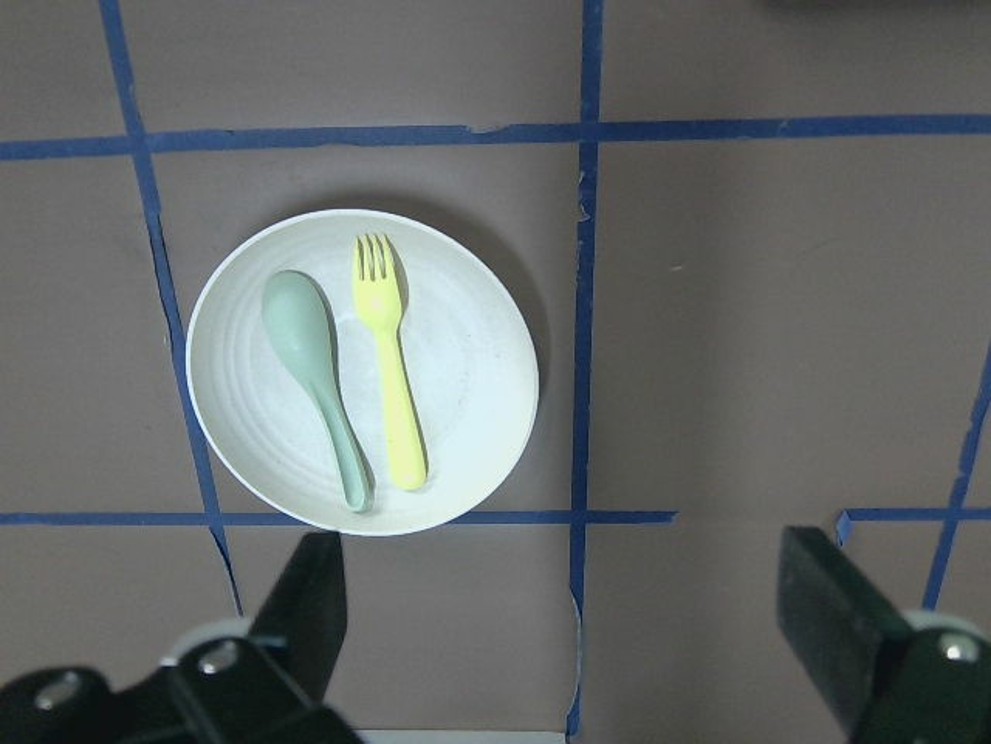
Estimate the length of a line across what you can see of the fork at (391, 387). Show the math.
Actual size ≈ 15.5 cm
Opposite edges: (367, 234), (408, 488)
Size in the image = √((408 - 367)² + (488 - 234)²) = 257 px
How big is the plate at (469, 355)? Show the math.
Actual size ≈ 19.5 cm
Opposite edges: (188, 372), (536, 372)
Size in the image = 536 - 188 = 348 px
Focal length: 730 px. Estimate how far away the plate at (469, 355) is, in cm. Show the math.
Distance from the camera = focal length × actual size / size in the image = 730 × 19.5 / 348 = 40.9 cm
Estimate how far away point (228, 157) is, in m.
0.386
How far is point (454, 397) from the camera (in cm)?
43.4
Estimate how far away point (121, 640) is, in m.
0.519
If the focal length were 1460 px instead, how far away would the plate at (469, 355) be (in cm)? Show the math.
Distance from the camera = focal length × actual size / size in the image = 1460 × 19.5 / 348 = 81.8 cm
